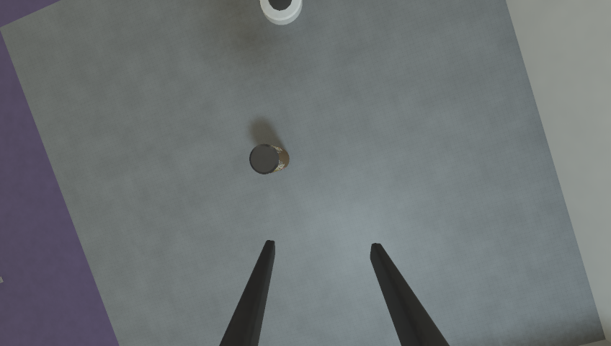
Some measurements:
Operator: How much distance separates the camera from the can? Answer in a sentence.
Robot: The can sits about 40.0cm away.
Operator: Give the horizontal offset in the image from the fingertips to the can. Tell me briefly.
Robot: Roughly 7.4cm left for the can.
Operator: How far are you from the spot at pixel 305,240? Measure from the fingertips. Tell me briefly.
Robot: Around 44.3cm, I'd say.
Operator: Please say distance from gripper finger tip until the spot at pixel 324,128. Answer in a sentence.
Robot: The gap is 43.1cm.
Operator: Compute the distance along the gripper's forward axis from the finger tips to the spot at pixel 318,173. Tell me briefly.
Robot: 40.5cm along the approach axis.
